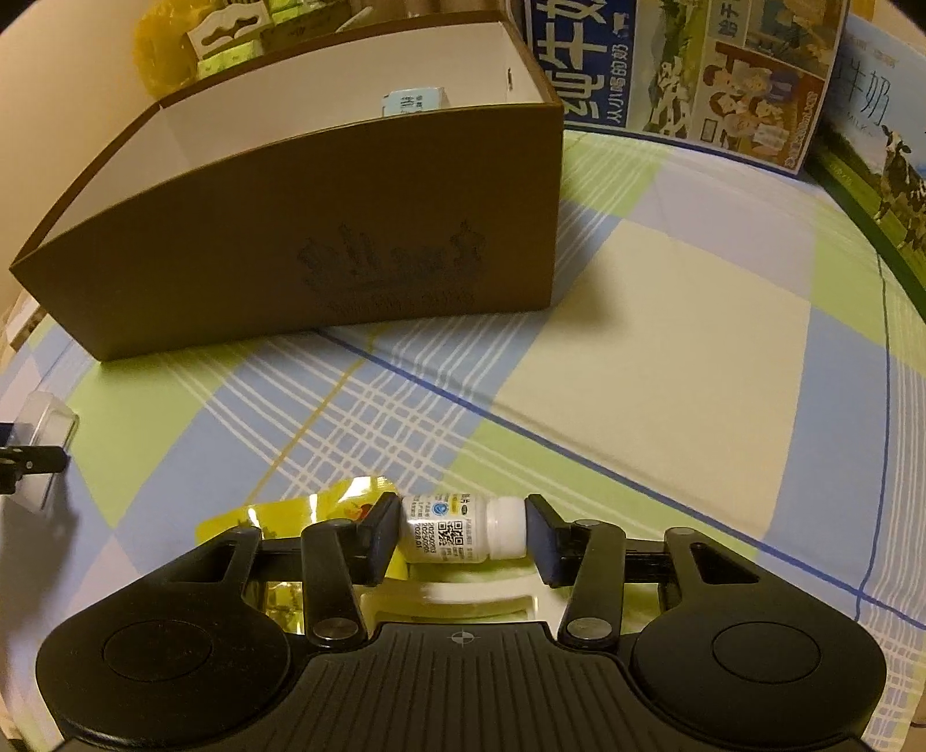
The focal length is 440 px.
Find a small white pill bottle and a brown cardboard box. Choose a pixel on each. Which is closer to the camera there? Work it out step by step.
Small white pill bottle: at (445, 529), depth ~ 12.9 cm
Brown cardboard box: at (261, 202), depth ~ 15.5 cm
Comparison: 12.9 < 15.5
Closer: small white pill bottle
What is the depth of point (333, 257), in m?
0.188
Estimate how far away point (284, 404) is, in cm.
21.8
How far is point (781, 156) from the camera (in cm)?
27.5
